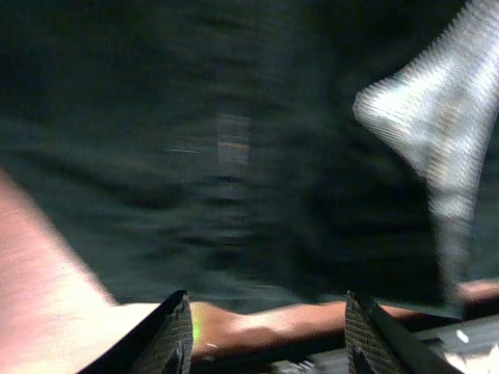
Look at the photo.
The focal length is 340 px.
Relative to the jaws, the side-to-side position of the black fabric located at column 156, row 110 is 6.2 cm left.
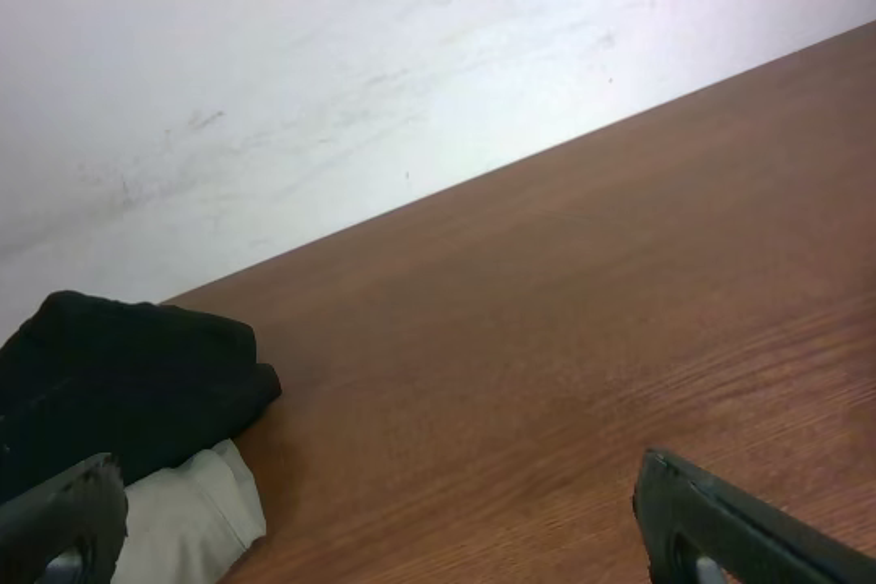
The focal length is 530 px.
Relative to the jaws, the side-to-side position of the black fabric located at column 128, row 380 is 18.1 cm left.
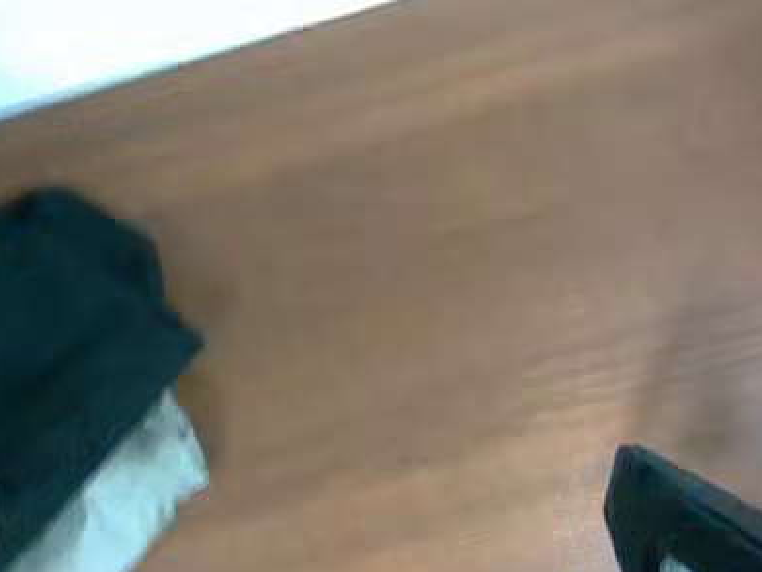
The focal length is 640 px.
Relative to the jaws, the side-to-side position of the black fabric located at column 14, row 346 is 21.7 cm left.
